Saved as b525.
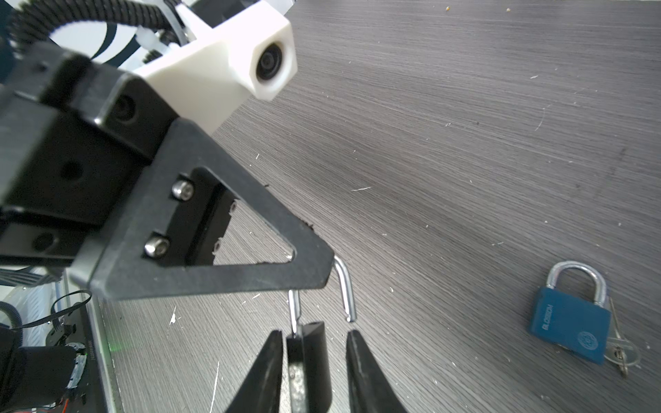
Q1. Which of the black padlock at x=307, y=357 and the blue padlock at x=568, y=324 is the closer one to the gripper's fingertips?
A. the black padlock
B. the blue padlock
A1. A. the black padlock

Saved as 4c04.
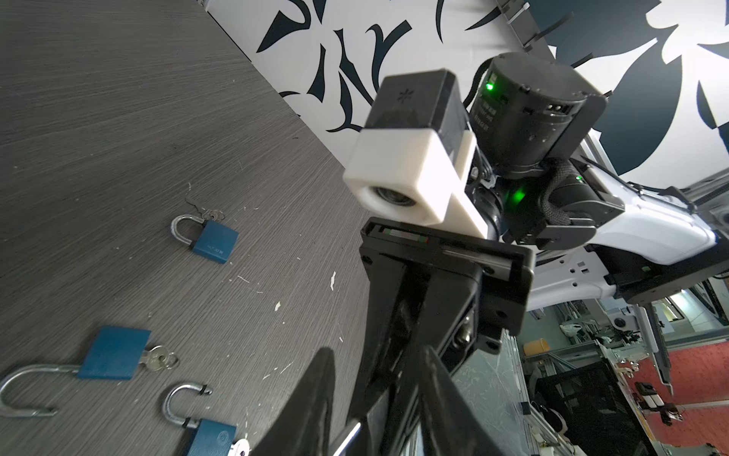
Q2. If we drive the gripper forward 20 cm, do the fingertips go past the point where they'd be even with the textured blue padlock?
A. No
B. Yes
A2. B. Yes

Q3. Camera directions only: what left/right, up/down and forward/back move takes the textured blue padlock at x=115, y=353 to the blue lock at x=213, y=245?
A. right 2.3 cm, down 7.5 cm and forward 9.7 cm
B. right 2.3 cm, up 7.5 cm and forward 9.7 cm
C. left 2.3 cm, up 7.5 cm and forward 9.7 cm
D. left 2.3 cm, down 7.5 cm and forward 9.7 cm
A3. B. right 2.3 cm, up 7.5 cm and forward 9.7 cm

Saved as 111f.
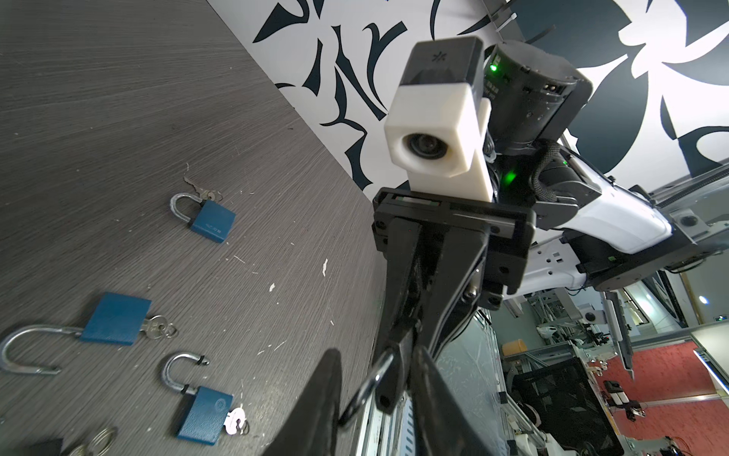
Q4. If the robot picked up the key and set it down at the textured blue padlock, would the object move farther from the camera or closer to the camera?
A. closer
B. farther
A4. A. closer

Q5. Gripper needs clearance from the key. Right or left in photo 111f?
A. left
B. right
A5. B. right

